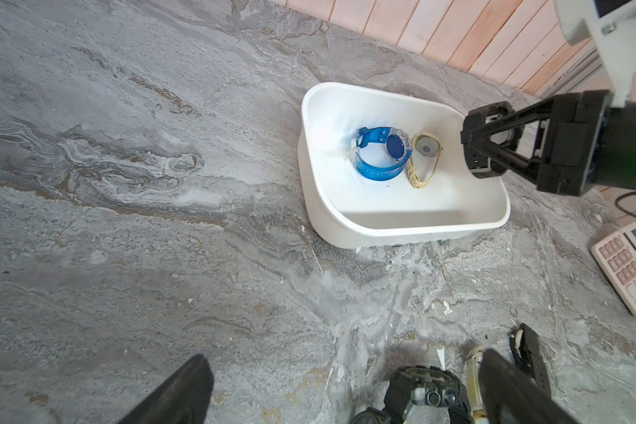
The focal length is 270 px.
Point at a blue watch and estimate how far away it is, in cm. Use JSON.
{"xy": [388, 135], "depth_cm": 34.2}
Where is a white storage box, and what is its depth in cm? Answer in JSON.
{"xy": [364, 212], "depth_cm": 30.2}
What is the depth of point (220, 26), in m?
0.345
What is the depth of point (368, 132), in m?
0.330
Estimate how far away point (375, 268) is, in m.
0.285
